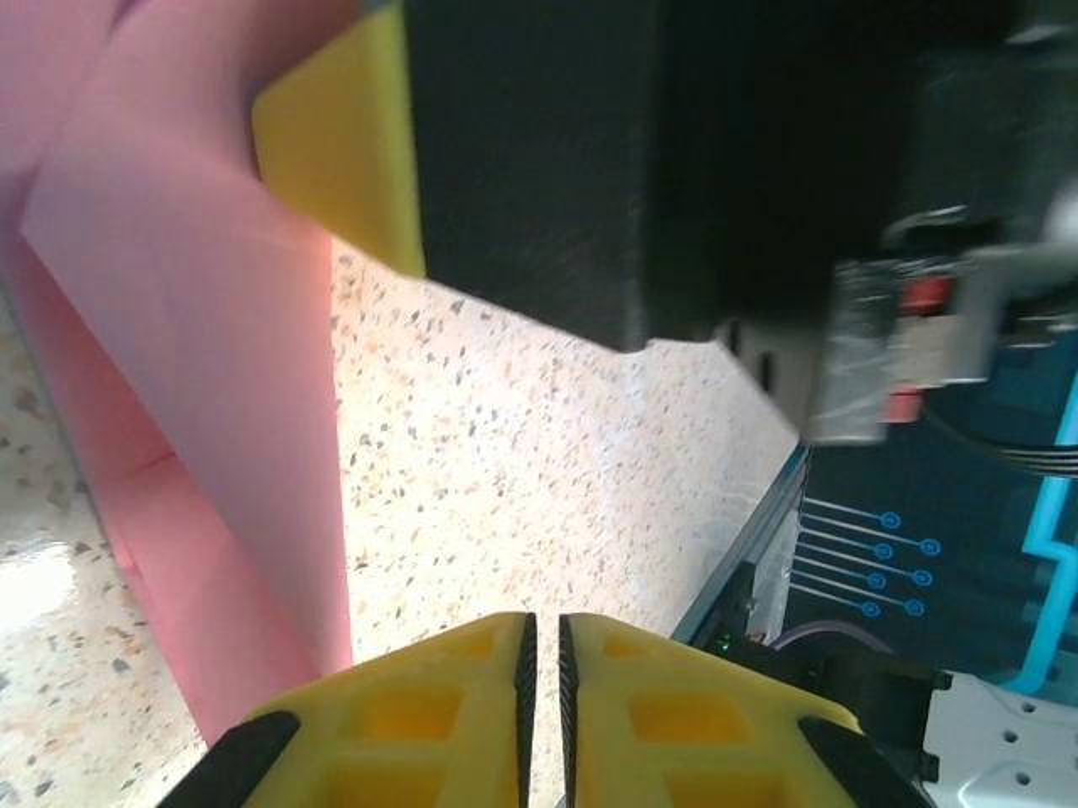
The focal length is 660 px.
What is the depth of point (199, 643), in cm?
11.9
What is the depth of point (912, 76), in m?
0.063
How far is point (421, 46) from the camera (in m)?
0.081
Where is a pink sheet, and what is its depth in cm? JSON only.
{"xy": [196, 281], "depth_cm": 10.5}
